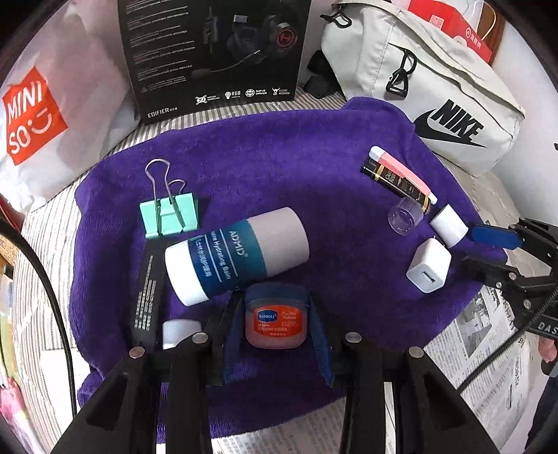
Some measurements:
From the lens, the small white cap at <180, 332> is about 9.8 centimeters away.
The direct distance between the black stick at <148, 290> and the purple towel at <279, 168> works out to 14.2 centimeters.
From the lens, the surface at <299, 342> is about 10.7 centimeters away.
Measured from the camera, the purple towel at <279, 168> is 18.0 centimeters away.
